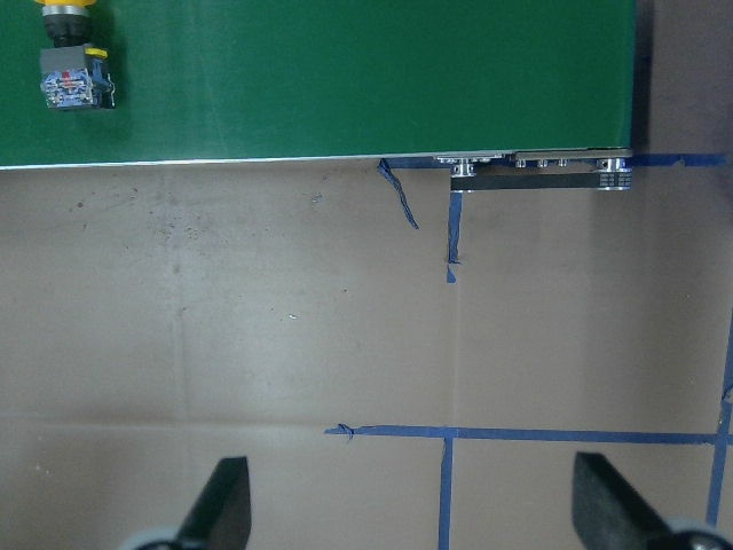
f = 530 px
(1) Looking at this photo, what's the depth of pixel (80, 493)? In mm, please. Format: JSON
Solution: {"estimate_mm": 524}
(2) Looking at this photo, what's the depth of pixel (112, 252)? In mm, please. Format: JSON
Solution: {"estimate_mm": 478}
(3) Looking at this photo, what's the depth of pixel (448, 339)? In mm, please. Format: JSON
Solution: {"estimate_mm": 470}
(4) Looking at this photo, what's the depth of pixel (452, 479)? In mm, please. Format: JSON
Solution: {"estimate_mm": 492}
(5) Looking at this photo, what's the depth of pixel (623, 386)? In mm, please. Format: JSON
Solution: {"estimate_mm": 466}
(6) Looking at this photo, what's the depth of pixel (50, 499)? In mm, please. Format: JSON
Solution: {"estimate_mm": 527}
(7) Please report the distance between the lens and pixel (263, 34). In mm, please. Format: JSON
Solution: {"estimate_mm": 371}
